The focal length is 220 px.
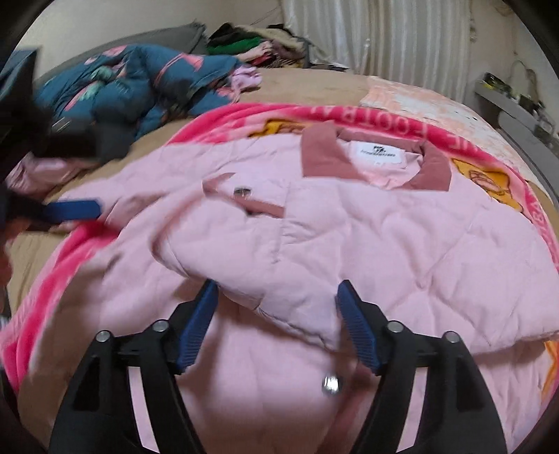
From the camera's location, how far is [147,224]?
0.21m

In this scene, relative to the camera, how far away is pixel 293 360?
0.398 feet

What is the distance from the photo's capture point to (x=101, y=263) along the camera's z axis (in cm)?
17.4

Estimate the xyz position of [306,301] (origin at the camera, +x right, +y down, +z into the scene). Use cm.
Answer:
(1.7, 4.3, 12.1)

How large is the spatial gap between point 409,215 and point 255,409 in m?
0.18

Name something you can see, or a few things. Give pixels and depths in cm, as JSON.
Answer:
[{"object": "blue patterned duvet", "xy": [139, 83], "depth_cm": 45.5}, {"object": "tan bed", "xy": [297, 83], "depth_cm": 81.0}]

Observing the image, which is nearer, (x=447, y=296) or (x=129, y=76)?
(x=447, y=296)

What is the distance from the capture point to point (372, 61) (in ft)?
5.20

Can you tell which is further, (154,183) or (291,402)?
(154,183)

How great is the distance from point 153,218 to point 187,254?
0.12m

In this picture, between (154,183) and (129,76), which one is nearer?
(154,183)

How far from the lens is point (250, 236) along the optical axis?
0.15 meters

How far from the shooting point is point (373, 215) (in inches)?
6.15

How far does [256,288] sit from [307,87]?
903mm

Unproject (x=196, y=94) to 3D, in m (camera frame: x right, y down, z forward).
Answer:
(-0.264, -0.440, 0.562)

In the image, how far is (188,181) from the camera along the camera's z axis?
258 millimetres

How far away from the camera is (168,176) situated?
0.26m

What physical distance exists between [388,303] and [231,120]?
19.06 inches
